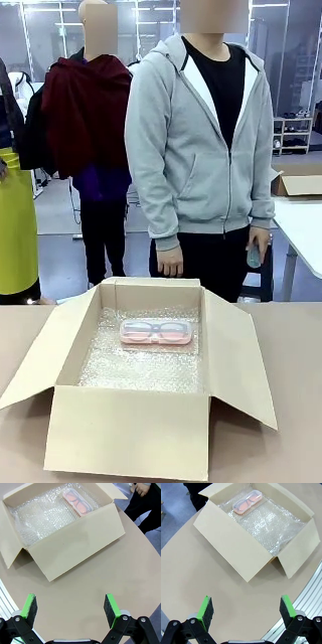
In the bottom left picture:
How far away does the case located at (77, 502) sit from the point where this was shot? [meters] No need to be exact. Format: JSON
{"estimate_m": 0.46}

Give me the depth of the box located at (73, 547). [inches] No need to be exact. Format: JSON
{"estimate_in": 15}

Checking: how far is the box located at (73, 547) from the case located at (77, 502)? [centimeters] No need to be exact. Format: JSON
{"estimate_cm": 22}

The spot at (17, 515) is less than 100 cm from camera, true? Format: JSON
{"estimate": true}

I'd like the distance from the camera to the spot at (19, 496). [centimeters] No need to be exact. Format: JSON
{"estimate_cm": 40}

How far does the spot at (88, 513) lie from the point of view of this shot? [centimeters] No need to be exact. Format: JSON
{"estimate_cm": 38}

